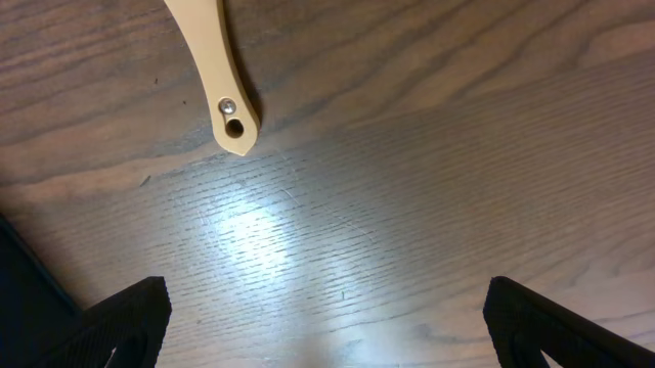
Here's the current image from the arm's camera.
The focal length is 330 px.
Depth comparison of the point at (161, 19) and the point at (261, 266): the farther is the point at (261, 266).
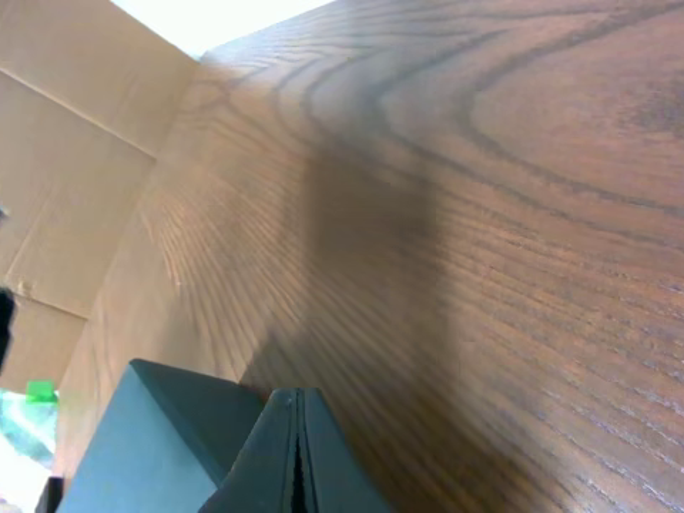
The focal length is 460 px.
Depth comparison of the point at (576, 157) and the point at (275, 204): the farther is the point at (275, 204).
